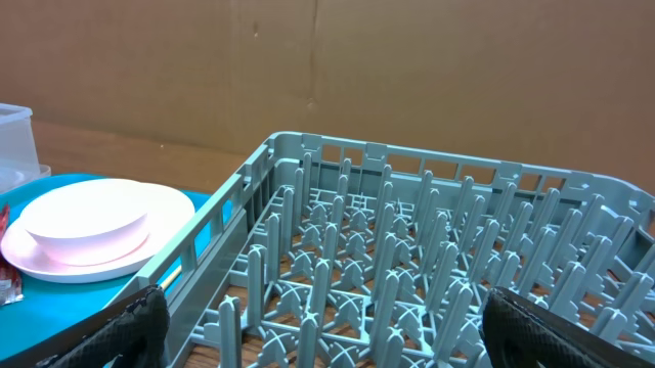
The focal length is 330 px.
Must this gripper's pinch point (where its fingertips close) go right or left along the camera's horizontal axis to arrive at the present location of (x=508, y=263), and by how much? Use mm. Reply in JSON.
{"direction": "right", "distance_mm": 153}

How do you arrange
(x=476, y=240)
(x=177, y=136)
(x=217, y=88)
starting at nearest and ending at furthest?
(x=476, y=240), (x=217, y=88), (x=177, y=136)

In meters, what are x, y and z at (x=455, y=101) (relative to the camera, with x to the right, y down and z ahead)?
(0.210, -0.129, 0.529)

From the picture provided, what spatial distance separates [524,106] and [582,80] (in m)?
0.081

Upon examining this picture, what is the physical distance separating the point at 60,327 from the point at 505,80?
0.611m

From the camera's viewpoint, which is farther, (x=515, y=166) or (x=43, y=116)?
(x=43, y=116)

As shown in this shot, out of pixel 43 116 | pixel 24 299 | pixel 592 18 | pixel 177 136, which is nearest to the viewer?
pixel 24 299

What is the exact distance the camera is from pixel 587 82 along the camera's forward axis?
18.91 inches

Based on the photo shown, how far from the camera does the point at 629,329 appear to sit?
30.9 centimetres

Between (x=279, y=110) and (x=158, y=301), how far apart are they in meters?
0.536

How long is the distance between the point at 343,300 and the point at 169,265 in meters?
0.161

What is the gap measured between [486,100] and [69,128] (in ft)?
2.685

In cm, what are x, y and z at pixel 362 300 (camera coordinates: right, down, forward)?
(3.6, 11.1, 31.2)

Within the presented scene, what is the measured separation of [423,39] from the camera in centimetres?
50.4

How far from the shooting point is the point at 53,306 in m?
0.292

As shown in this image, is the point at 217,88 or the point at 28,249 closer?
the point at 28,249

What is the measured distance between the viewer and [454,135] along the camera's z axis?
551 millimetres

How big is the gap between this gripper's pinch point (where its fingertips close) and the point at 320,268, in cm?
14.8

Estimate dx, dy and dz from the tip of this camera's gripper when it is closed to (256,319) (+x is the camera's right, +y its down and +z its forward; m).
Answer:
(-0.056, 0.079, 0.180)

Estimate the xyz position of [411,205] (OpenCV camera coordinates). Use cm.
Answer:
(12.6, 3.4, 47.8)

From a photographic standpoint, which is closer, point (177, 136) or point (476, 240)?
point (476, 240)

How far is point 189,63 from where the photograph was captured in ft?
1.974

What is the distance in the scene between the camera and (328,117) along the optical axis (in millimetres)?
586

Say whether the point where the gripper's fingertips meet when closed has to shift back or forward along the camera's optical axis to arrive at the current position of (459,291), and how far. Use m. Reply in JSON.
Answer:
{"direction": "forward", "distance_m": 0.139}

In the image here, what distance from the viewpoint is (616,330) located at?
8.87 inches

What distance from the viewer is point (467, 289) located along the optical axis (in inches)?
9.02

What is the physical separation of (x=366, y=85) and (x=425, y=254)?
30.8 centimetres
